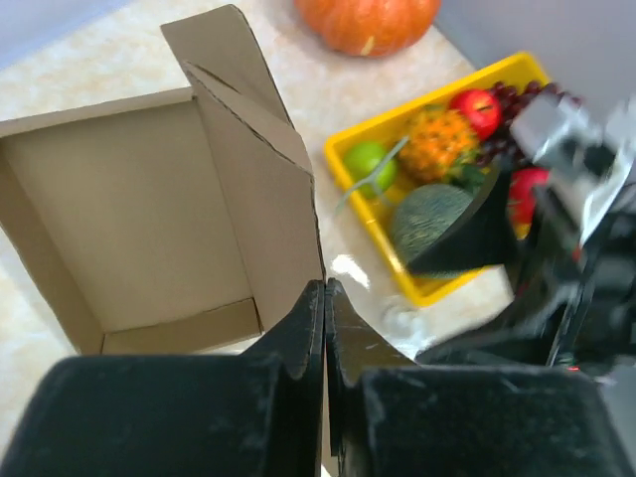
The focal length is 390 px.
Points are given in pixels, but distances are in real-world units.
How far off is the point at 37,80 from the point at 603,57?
0.79 m

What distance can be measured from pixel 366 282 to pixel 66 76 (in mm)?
498

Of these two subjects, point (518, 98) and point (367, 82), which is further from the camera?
point (367, 82)

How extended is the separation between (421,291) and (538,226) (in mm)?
241

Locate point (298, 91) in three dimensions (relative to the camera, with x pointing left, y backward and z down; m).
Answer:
(0.037, -0.579, -0.220)

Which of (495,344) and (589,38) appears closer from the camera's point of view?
(495,344)

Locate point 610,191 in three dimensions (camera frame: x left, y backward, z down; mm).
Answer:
(-151, -201, -25)

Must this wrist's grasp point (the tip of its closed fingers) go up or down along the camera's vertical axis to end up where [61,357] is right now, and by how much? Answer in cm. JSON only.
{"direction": "down", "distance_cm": 11.8}

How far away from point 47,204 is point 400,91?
503mm

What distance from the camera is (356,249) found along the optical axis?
0.54 metres

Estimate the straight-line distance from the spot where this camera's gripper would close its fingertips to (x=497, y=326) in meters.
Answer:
0.14

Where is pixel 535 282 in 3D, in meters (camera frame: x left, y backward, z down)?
(-0.117, -0.213, 0.024)

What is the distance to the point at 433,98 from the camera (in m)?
0.54

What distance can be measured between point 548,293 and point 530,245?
8.0 centimetres

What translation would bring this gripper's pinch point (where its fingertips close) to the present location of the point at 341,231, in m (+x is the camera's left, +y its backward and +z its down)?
(-0.024, -0.389, -0.030)

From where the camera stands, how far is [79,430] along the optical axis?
31 mm

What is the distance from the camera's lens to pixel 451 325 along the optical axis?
53.2cm

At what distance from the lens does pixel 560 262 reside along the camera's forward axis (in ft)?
0.69

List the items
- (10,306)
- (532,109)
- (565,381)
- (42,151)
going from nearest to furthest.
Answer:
(565,381), (532,109), (42,151), (10,306)

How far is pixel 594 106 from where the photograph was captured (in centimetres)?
60.1

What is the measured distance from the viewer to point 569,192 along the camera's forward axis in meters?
0.22

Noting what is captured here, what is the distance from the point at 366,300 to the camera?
1.711ft

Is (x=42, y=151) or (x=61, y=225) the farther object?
(x=61, y=225)

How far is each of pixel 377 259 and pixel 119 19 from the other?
1.670ft

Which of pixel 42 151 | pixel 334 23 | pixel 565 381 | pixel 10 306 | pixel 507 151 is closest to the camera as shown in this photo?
pixel 565 381

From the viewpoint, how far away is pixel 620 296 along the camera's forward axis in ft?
0.76

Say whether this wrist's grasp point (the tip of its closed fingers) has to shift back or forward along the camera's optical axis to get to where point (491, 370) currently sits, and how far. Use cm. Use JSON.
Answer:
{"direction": "back", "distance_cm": 11.6}
